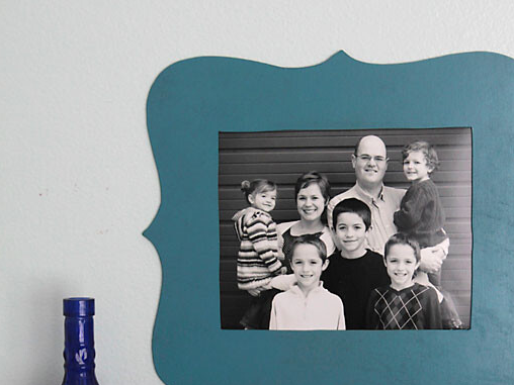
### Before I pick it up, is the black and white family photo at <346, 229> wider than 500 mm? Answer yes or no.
No

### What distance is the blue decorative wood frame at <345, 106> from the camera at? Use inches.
40

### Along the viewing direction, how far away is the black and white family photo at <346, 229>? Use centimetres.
103

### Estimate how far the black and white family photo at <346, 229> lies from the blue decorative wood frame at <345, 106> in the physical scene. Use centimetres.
13

